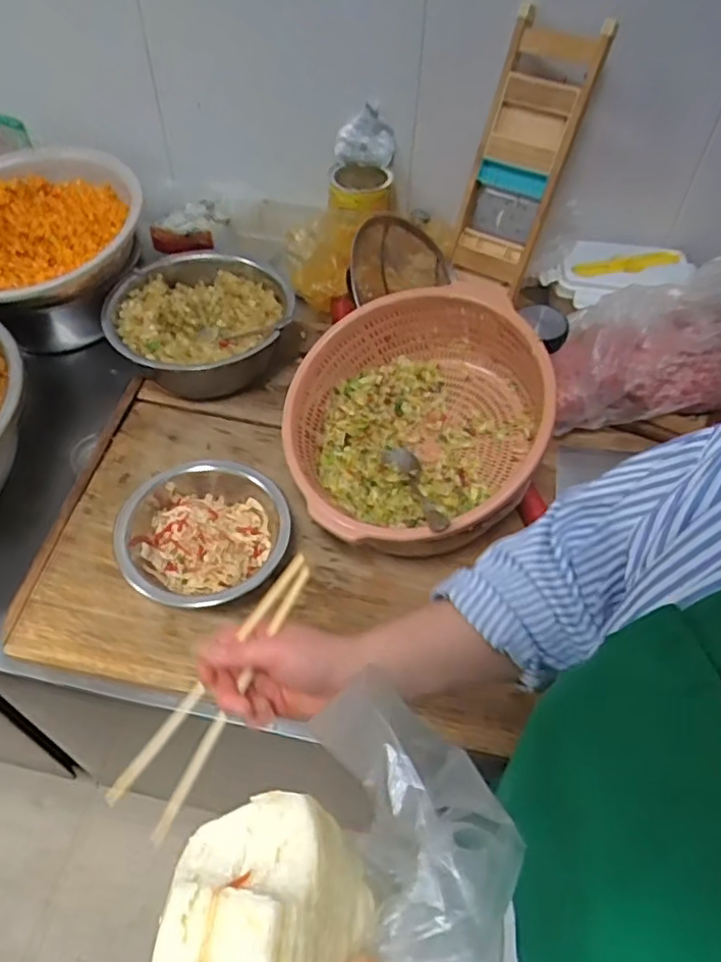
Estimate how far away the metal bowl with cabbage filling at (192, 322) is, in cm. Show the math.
Opposite edges: (100, 318), (293, 318)
Physical size ≈ 27.4 cm
Size in the image = 293 − 100 = 193 px
Focal length ≈ 650 px
Distance = focal length × physical size / size in the image = 650 × 27.4 / 193 = 92.3 cm
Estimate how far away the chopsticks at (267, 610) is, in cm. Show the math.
Opposite edges: (305, 560), (151, 838)
Physical size ≈ 22.4 cm
Size in the image = √((305 − 151)² + (838 − 560)²) = 318 px
Distance = focal length × physical size / size in the image = 650 × 22.4 / 318 = 45.8 cm
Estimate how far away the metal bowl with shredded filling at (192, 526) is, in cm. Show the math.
Opposite edges: (113, 535), (292, 535)
Physical size ≈ 19.8 cm
Size in the image = 292 − 113 = 179 px
Distance = focal length × physical size / size in the image = 650 × 19.8 / 179 = 71.9 cm
